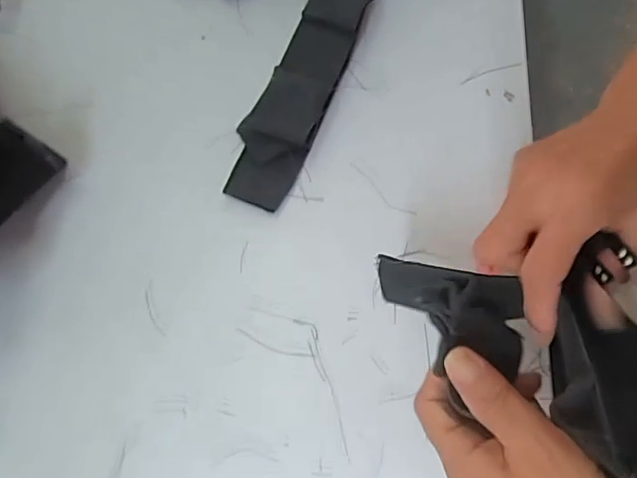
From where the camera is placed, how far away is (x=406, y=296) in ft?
0.93

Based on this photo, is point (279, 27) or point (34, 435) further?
point (279, 27)

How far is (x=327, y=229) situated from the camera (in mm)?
372

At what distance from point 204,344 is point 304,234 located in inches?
3.91

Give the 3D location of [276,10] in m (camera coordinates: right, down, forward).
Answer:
(-0.031, -0.181, 0.415)

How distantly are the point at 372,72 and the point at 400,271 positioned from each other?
0.20 m

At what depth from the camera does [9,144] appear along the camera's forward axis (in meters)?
0.37

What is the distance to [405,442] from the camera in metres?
0.32

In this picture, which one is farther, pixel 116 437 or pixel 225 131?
pixel 225 131

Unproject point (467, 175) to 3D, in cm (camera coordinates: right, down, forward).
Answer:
(11.1, -4.7, 37.1)

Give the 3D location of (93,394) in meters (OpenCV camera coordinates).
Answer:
(-0.143, 0.100, 0.359)

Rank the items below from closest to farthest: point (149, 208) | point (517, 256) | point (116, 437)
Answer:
point (517, 256) → point (116, 437) → point (149, 208)

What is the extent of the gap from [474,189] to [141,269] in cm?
24.2

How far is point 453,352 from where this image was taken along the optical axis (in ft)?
0.72

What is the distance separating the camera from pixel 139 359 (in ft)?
1.18

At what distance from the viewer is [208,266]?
37.4 centimetres

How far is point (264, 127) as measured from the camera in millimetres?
382

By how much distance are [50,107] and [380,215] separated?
0.870 feet

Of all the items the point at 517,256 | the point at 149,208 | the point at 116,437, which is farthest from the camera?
the point at 149,208

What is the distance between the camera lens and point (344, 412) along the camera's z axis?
1.095ft

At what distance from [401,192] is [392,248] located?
4.4 cm

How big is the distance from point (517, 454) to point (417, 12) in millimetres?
345
